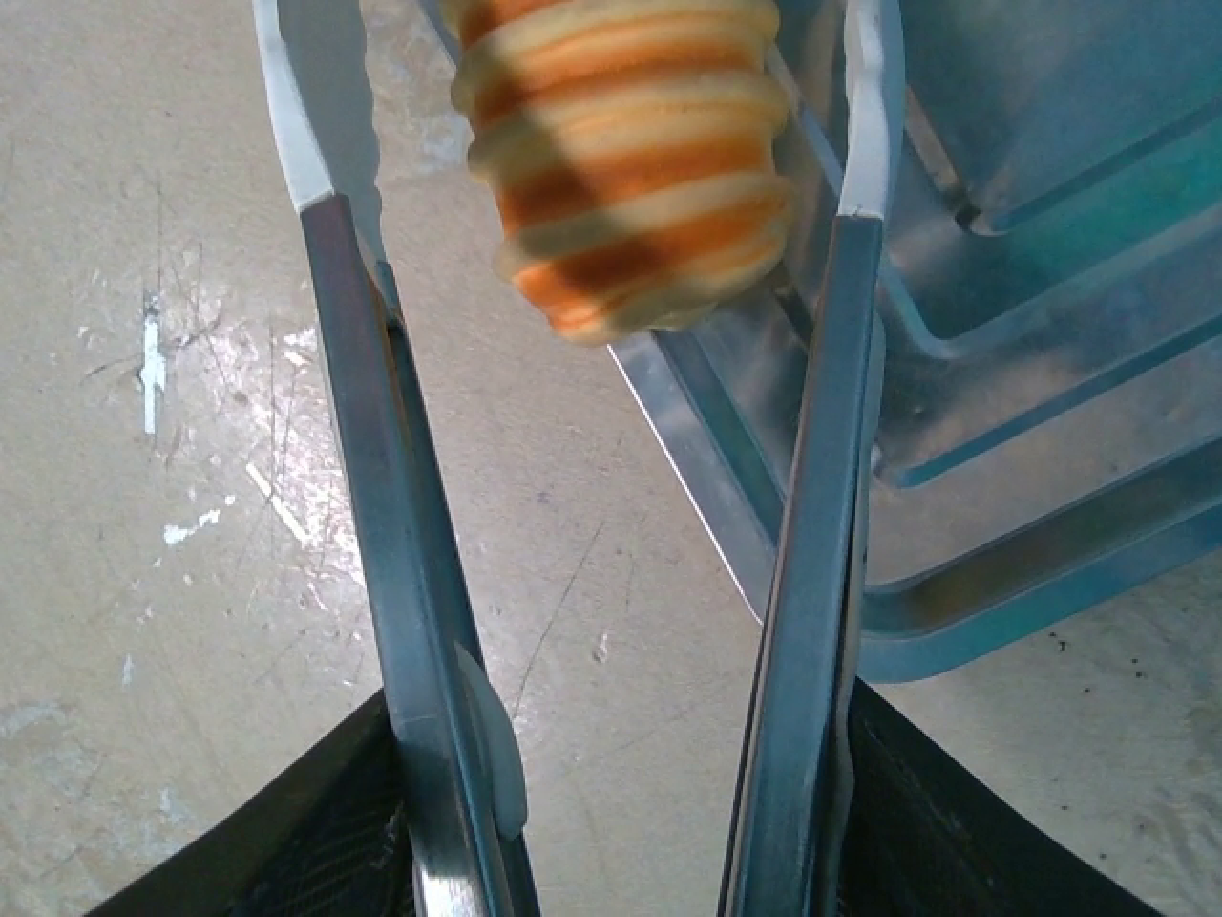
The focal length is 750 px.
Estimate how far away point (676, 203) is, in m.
0.138
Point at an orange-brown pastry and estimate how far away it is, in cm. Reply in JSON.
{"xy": [625, 115], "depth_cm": 13.3}
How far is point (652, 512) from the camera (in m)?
0.192
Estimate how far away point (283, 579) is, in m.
0.207
